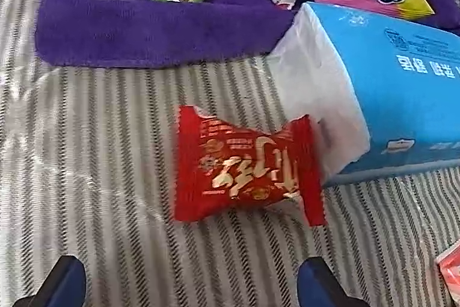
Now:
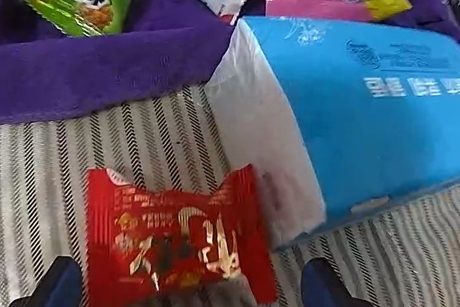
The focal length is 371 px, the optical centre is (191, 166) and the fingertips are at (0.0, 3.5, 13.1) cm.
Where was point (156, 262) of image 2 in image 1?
[236, 177]
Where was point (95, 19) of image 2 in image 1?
out of view
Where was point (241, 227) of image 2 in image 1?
[300, 160]
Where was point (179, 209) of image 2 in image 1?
[256, 137]
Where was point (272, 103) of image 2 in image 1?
[329, 65]
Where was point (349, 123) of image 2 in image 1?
[386, 85]
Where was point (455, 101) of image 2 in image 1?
out of view
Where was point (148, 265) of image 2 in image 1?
[229, 180]
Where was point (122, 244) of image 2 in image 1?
[207, 163]
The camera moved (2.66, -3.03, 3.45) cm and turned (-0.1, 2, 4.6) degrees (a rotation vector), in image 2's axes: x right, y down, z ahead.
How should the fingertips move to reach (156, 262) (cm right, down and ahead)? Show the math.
Match in image 1: (236, 177)
Lens distortion: small
Without the rotation = (236, 177) rotated by (0.1, -2, -4.6) degrees = (224, 173)
Disparity in y = 173 − 262 = -89 px
Pixels from centre = 173 − 166 = 7 px
Depth = (focal length × move down − pixels from centre × move ahead) / disparity = (371 × (-3.03) − 7 × 3.45) / (-89) = (-1124.13 − 24.15) / (-89) = -1148.28 / (-89) = 12.9 cm
Right of the camera = (x − centre x) × depth / focal length = (156 − 191) × 12.9 / 371 = -1.2 cm
Down from the camera = (y − centre y) × depth / focal length = (262 − 166) × 12.9 / 371 = 3.3 cm
From the fingertips = (right, down, depth) − fingertips = (-1.2, 3.3, 12.9) − (0.0, 3.5, 13.1) = (-1.2, -0.2, -0.2) cm
Between the fingers? yes
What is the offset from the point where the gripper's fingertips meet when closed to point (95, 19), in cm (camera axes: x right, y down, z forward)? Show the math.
Match in image 1: out of view, so can't triangulate
Depth by eye ≈ 16.8 cm
Right of the camera ≈ -4.7 cm
Down from the camera ≈ -7.3 cm
From the fingertips = (right, down, depth) − fingertips = (-4.7, -7.3, 16.8) − (0.0, 3.5, 13.1) = (-4.7, -10.8, 3.7) cm
Between the fingers? no
